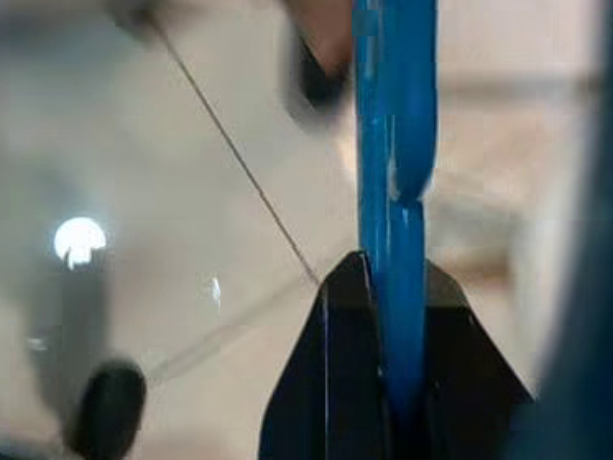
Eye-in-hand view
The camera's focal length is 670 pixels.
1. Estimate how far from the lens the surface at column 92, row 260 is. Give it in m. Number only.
0.774
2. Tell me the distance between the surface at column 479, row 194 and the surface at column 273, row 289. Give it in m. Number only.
0.273
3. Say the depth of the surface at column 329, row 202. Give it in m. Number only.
0.779
